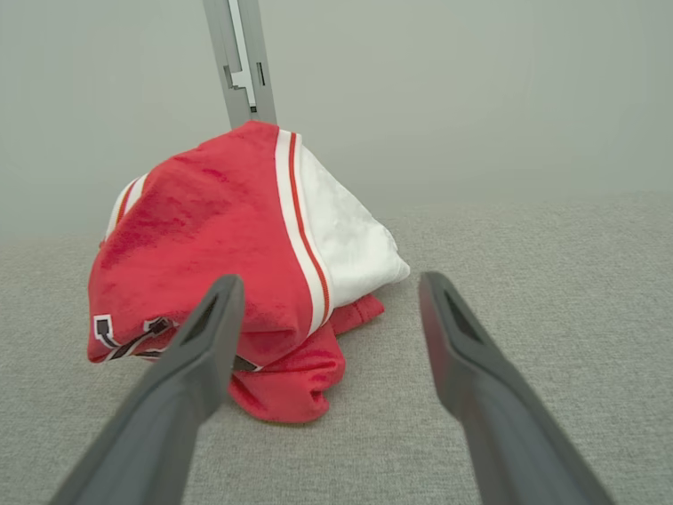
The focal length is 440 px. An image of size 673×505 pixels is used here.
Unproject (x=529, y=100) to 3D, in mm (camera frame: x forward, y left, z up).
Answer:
(694, -301, 238)

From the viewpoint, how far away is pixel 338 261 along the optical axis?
26.5 centimetres

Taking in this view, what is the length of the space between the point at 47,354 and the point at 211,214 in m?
0.179

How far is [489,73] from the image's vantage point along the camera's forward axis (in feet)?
2.226

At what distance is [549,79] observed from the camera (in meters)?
0.679

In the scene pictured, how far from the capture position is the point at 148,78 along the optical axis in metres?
0.705

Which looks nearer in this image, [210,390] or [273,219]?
[210,390]

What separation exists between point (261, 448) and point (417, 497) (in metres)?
0.080

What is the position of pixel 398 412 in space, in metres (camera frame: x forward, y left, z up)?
(0.238, -0.033, -0.086)

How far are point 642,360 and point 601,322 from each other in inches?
1.37

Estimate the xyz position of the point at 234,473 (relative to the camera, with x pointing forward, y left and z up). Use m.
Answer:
(0.215, 0.051, -0.110)

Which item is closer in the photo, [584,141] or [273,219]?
[273,219]

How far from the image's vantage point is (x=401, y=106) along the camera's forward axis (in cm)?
70.8

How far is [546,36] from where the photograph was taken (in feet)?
2.134

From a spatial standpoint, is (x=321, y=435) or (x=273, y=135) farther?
(x=273, y=135)

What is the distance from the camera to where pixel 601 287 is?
32.0cm

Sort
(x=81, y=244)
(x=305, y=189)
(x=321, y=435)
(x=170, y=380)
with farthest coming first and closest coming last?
(x=81, y=244)
(x=305, y=189)
(x=321, y=435)
(x=170, y=380)

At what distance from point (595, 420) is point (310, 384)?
146 millimetres

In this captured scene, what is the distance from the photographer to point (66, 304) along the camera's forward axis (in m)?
0.354

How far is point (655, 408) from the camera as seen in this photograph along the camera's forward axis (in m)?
0.230

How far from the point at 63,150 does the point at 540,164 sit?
83.7 cm

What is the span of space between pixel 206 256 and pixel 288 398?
0.086 m

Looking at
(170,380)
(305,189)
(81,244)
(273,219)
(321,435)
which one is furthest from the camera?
(81,244)
